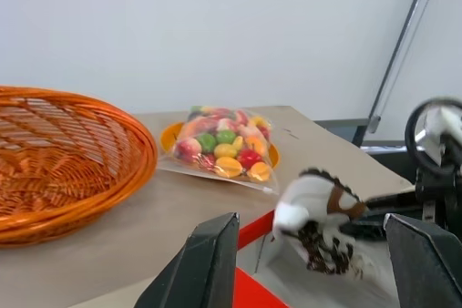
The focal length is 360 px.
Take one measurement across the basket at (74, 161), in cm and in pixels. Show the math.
Actual size: about 13.7 cm
Endpoints: (74, 94), (74, 231)
Size in pixels = 231 - 94 = 137 px
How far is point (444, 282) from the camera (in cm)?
6.9
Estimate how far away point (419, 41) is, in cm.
92.7
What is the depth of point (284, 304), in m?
0.254
